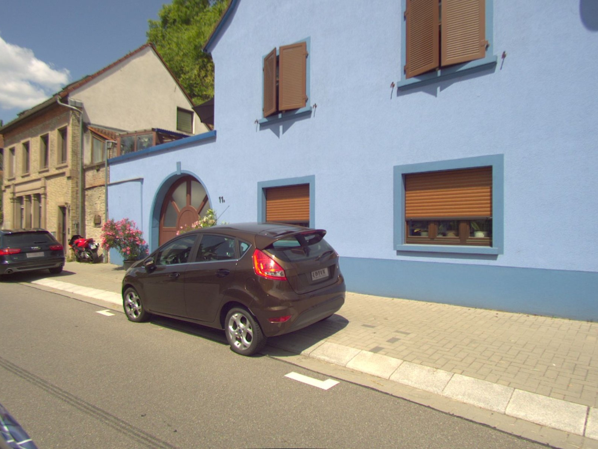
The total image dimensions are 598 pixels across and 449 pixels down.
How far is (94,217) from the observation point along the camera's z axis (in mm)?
15345

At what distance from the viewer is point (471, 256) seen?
6051 millimetres

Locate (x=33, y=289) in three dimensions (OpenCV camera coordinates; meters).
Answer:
(-6.50, 1.55, 8.99)

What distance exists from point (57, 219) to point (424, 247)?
16.6 metres

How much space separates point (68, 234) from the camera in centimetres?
1596

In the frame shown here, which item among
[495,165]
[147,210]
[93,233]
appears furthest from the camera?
[93,233]

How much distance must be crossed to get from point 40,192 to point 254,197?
560 inches

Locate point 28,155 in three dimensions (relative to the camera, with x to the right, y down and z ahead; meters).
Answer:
(-14.64, -3.63, 19.82)

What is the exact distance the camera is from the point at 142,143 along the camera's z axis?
43.8 ft

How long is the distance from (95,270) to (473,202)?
11902 mm

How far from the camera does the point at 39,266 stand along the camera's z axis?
34.5 ft

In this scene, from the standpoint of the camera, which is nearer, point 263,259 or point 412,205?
point 263,259

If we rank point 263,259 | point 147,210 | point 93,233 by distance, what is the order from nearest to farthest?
point 263,259, point 147,210, point 93,233

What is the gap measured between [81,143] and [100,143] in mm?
854

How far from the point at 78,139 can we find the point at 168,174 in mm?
7138

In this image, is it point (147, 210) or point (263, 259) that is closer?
point (263, 259)

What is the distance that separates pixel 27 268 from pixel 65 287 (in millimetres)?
2173

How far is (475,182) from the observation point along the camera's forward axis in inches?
243

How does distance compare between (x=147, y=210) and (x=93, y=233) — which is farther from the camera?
(x=93, y=233)

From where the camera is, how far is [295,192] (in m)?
8.63

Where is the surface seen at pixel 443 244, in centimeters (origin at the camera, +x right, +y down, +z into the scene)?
(246, 33, 643)

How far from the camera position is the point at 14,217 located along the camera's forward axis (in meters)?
20.4

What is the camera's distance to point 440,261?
6382 millimetres
